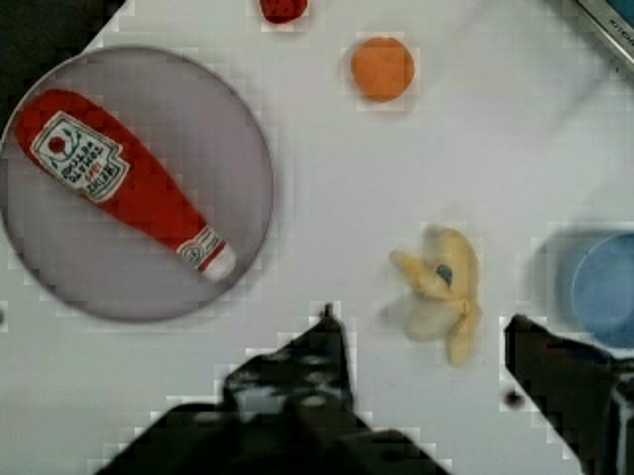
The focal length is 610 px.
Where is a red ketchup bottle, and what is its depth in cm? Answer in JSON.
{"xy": [119, 183], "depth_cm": 52.6}
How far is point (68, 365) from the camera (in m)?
0.58
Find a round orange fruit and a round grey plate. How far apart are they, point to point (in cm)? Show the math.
Round orange fruit: at (383, 68), depth ~ 57.7 cm
Round grey plate: at (48, 246), depth ~ 57.5 cm
Gap in the image plane ~ 35.6 cm
Depth gap = 57.7 - 57.5 = 0.2 cm
Distance = sqrt(gap in the image plane**2 + depth gap**2) = sqrt(35.6**2 + 0.2**2) = 35.6 cm
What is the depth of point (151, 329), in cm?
57.9
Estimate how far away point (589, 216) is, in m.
0.58
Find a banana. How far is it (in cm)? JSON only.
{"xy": [440, 291], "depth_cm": 57.1}
